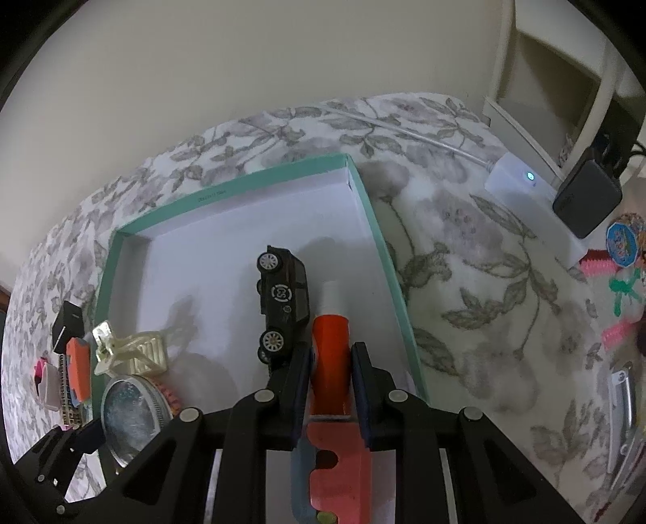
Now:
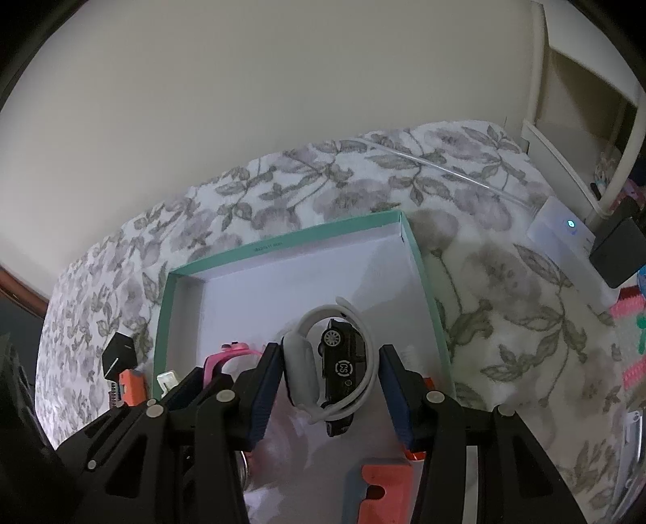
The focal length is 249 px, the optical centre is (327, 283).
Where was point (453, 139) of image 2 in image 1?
[410, 107]
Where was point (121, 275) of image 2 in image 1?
[76, 248]
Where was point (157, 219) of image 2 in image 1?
[113, 191]
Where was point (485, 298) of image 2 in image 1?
[440, 241]
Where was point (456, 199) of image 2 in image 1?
[408, 153]
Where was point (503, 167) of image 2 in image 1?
[460, 131]
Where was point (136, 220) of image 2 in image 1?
[94, 195]
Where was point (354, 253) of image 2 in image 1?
[299, 199]
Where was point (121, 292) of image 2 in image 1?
[74, 264]
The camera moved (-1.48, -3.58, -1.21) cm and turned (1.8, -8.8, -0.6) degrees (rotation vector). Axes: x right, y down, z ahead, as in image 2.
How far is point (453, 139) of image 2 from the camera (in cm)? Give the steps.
In image 1: (410, 107)
Lens distortion: too large to triangulate
Depth ~ 24.8 cm
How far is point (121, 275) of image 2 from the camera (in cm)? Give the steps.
In image 1: (76, 248)
Lens distortion: too large to triangulate
Depth ~ 30.2 cm
